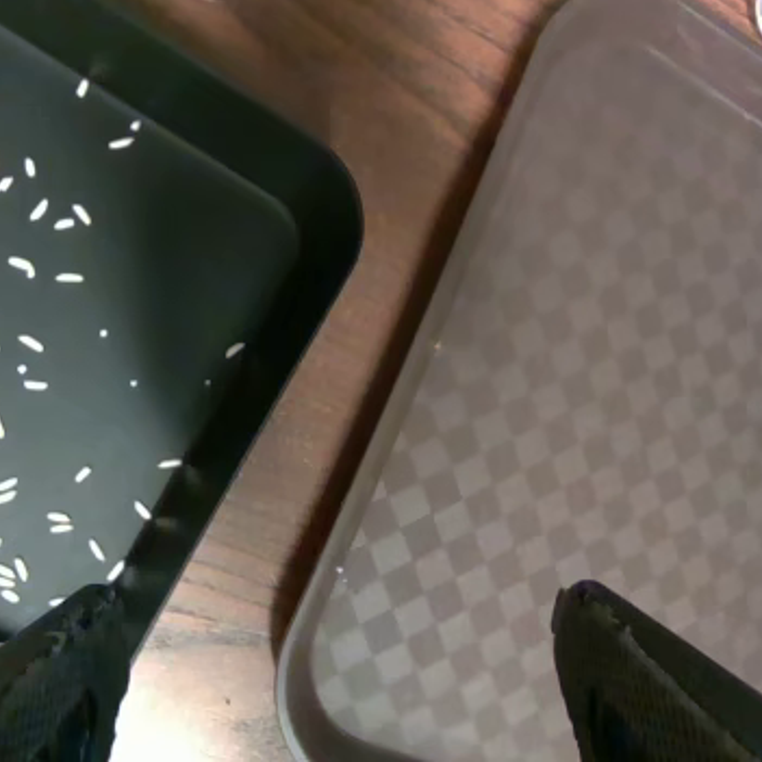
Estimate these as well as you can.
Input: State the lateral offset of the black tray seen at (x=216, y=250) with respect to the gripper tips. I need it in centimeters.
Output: left: 3.7
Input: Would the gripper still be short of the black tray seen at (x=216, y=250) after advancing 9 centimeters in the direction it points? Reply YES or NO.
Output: YES
